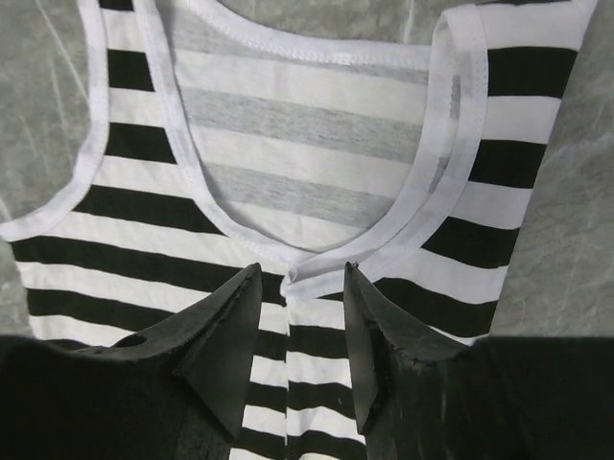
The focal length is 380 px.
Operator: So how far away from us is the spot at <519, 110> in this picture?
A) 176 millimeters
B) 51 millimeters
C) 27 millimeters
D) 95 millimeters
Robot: A
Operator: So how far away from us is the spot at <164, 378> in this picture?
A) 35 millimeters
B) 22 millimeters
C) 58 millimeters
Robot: C
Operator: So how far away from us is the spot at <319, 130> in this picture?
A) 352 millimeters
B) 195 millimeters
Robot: B
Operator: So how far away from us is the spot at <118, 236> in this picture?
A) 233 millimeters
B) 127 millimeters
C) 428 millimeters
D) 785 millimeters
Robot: A
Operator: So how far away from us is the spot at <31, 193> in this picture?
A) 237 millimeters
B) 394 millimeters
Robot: A
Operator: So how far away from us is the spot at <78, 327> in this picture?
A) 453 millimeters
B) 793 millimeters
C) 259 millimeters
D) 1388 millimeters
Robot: C
